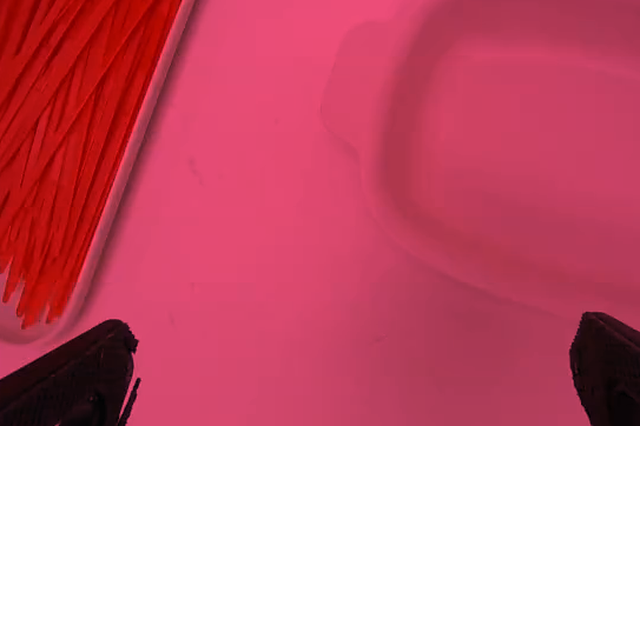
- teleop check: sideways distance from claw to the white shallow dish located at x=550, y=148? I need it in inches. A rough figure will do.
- Approximately 4 inches right.
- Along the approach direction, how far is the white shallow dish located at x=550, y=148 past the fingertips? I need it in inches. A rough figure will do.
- The white shallow dish located at x=550, y=148 is 6 inches ahead.
